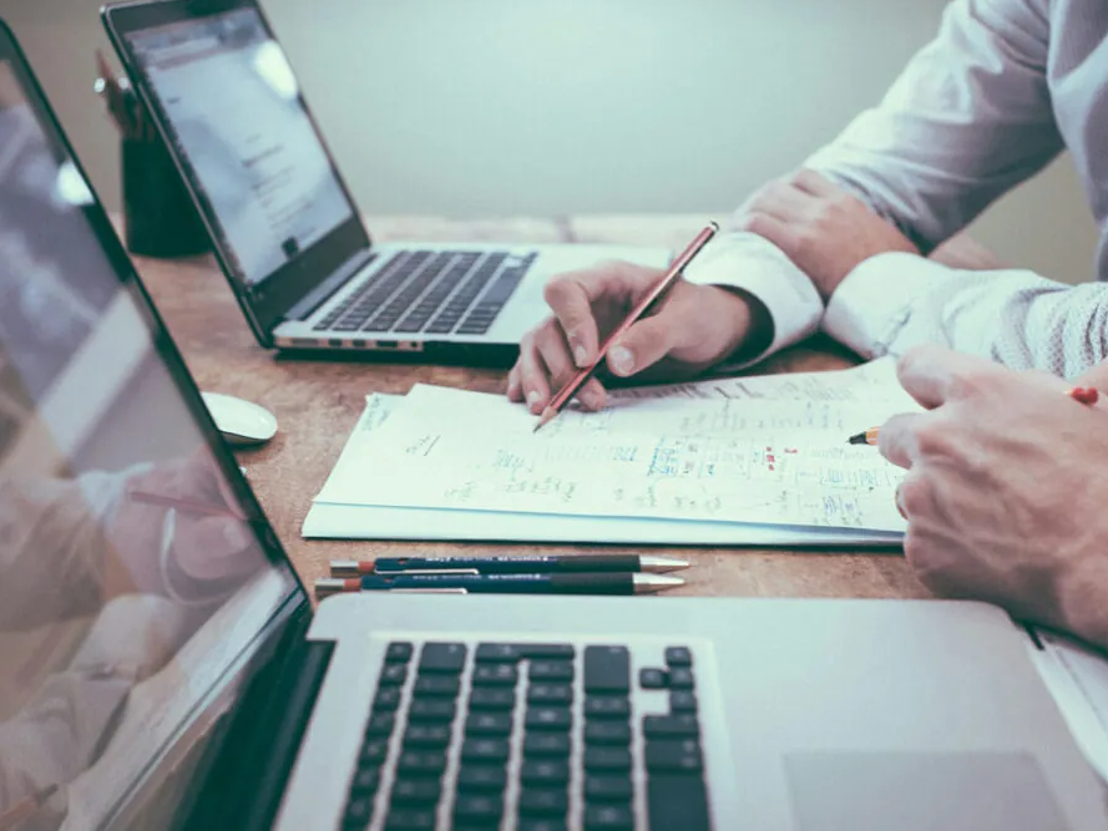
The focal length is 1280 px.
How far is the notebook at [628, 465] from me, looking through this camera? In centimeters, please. 57.4 cm.
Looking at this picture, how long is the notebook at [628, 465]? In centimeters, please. 25.3 cm.
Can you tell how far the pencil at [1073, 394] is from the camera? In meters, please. 0.518 m.
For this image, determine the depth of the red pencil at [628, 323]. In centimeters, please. 64.4 cm.
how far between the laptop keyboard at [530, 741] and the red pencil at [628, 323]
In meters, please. 0.281 m.
